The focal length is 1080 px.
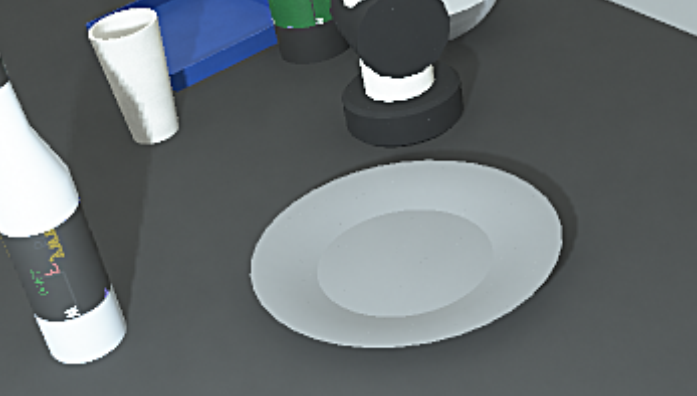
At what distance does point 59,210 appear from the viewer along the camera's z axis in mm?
698

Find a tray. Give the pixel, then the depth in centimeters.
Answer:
(207, 25), 121.8 centimeters

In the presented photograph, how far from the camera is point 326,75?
3.492 feet

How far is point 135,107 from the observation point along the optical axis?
99.0cm

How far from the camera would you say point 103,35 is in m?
0.992

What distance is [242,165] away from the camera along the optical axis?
0.950 metres

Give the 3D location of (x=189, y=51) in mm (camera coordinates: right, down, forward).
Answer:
(-173, -161, 1168)

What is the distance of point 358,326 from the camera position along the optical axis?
28.54 inches

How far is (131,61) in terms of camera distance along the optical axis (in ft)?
3.147

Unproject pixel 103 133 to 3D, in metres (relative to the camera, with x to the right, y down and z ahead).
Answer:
(-0.243, -0.065, 1.051)

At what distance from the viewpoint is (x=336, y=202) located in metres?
0.851

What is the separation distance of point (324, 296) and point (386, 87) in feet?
0.740

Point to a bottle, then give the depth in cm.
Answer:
(41,220), 69.1 cm
